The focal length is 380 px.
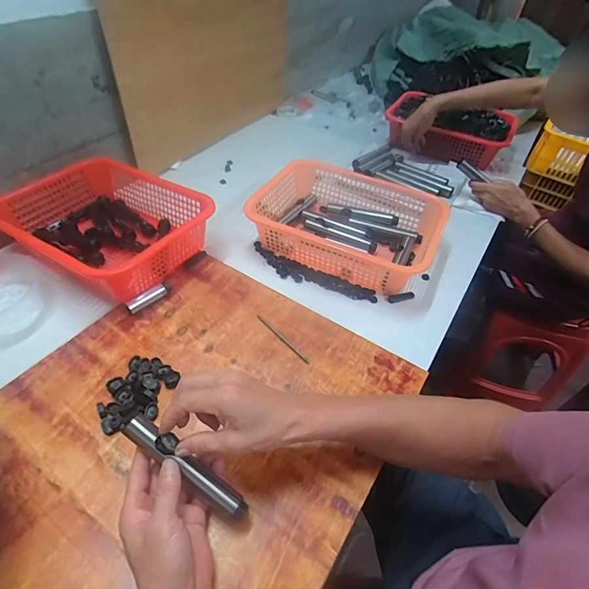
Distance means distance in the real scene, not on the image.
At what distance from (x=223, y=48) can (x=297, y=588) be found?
1.054m

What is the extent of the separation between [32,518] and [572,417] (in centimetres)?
55.0

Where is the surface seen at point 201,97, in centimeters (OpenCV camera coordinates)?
(-22.8, -48.6, 93.1)

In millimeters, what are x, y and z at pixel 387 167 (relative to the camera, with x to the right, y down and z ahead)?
(230, -314, 938)

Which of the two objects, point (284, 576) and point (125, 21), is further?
point (125, 21)

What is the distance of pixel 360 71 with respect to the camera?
148.5 centimetres

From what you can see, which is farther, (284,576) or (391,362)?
(391,362)

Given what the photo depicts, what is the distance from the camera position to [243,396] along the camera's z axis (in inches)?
14.49

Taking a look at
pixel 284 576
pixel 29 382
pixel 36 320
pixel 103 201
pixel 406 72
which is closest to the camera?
pixel 284 576

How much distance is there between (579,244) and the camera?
79.0 cm

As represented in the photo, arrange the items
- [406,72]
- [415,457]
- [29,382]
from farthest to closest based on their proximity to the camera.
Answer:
[406,72] → [29,382] → [415,457]

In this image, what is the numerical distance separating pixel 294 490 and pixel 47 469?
0.282m

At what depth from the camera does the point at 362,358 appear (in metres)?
0.558

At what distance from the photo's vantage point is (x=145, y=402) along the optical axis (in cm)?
48.2

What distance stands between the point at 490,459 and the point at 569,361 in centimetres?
82.8

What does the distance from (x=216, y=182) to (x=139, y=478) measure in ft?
2.179

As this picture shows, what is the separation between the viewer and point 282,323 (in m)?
0.595

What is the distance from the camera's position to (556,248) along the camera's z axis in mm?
827

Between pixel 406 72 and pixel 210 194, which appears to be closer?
pixel 210 194

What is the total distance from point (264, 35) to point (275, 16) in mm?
55

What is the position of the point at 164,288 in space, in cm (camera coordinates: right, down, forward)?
(-20.9, -0.9, 61.0)

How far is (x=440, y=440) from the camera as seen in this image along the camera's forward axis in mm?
402

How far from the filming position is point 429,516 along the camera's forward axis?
1.906 ft
